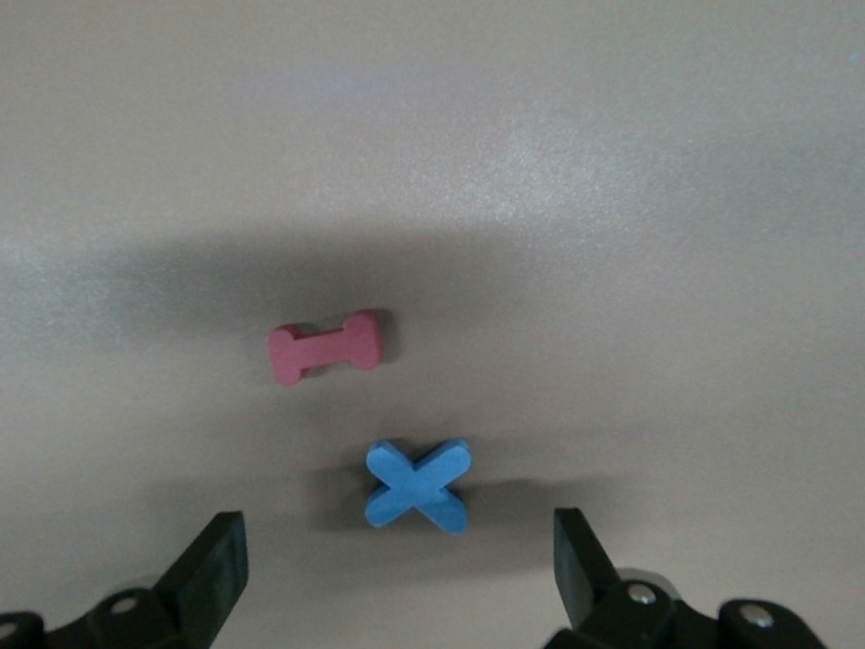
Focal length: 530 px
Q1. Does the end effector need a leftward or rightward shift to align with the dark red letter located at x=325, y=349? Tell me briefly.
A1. Should be left.

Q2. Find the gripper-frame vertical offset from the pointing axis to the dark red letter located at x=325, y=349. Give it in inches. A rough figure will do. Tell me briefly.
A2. 2 inches up in the tool frame.

